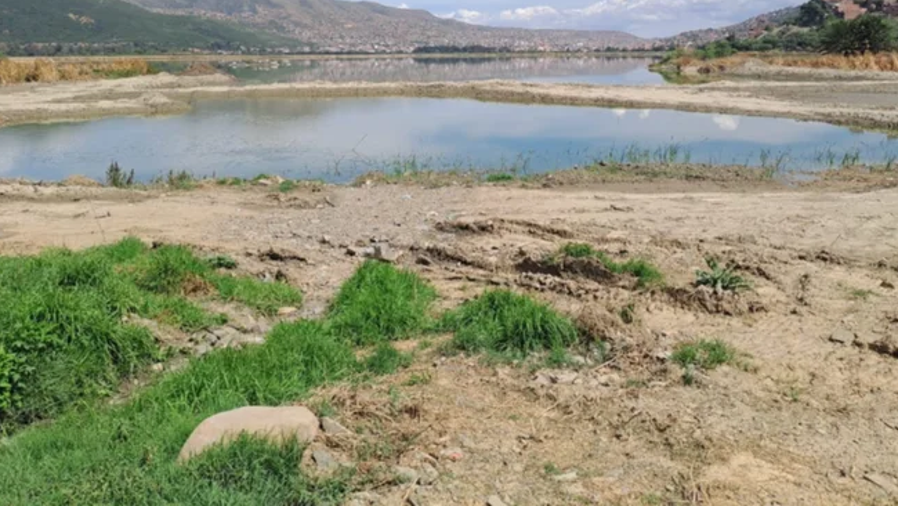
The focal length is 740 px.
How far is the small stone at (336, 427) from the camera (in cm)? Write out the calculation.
Endpoints: (320, 419), (351, 434)
Physical size ≈ 22.9 cm
Apparent size = √((351 − 320)² + (434 − 419)²) = 34 px
Depth = focal length × physical size / apparent size = 740 × 22.9 / 34 = 498.4 cm
